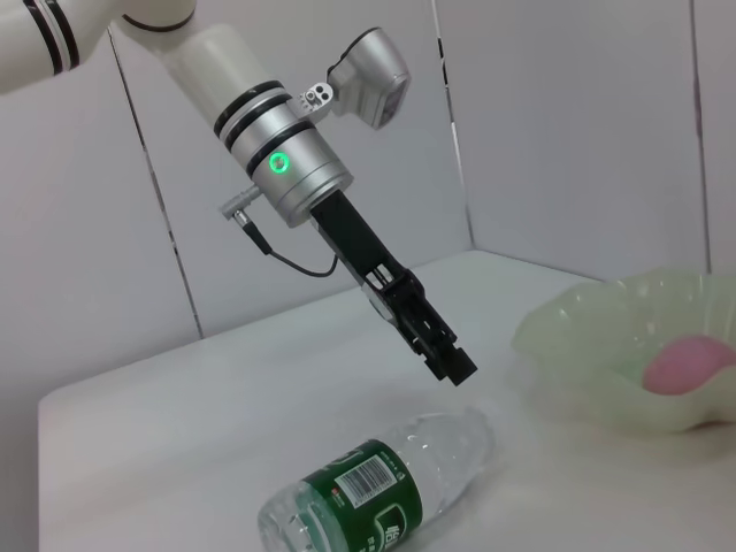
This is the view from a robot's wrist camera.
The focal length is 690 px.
How far apart are the spot at pixel (x=150, y=192) and the spot at pixel (x=666, y=86) in real space, point to point?
A. 960 mm
B. 2709 mm
C. 1612 mm
D. 571 mm
D
How far apart are the spot at pixel (x=503, y=332) and the spot at pixel (x=175, y=392) in real space, point to point?
A. 1316 mm
B. 541 mm
C. 844 mm
D. 347 mm
D
How far apart are the spot at pixel (x=705, y=278) and the spot at pixel (x=626, y=221) in real space, point to point?
A. 392 mm
B. 647 mm
C. 144 mm
D. 237 mm
C
What's the camera depth reading for the spot at pixel (x=175, y=392)?
A. 152 mm
B. 1613 mm
C. 334 mm
D. 734 mm
D
Along the viewing direction, how far away is the spot at pixel (x=150, y=192)?
A. 3135 mm
B. 833 mm
C. 1616 mm
D. 430 mm
B
400 mm: is the spot at pixel (x=144, y=299) farther than that from the camera?
A. Yes
B. No
A
